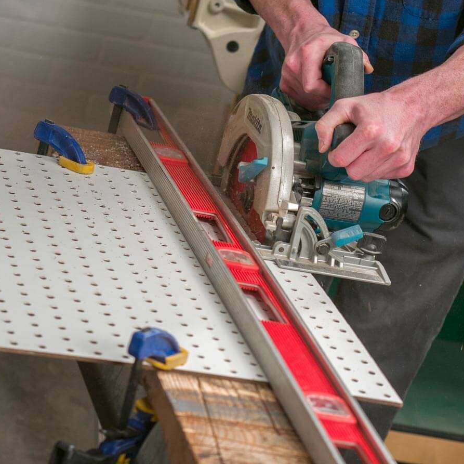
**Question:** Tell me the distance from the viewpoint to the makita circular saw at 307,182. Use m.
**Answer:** 1.458 metres.

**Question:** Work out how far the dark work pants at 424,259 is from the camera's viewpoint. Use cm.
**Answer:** 182.1 centimetres.

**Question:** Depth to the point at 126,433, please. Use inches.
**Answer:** 45.4 inches.

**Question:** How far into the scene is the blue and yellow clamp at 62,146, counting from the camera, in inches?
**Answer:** 60.8 inches.

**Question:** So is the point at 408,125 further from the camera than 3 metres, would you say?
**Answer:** Nope.

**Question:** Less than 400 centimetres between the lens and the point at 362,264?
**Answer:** Yep.

